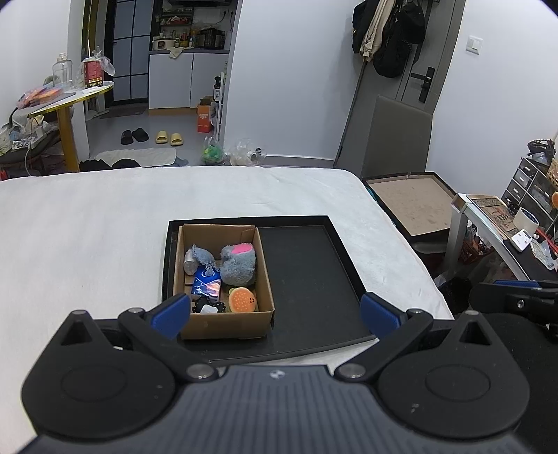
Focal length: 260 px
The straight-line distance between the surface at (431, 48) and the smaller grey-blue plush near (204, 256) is 151.2 cm.
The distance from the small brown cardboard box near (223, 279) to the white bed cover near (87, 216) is 48.5 cm.
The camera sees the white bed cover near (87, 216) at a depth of 61.5 cm.
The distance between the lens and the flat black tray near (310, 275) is 59.1 cm.
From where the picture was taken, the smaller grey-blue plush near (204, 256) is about 50.5 cm away.
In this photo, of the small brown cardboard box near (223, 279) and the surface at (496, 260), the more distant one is the surface at (496, 260).
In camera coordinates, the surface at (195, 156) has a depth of 189.2 cm.
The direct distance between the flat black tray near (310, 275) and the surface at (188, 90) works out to 270.3 cm.
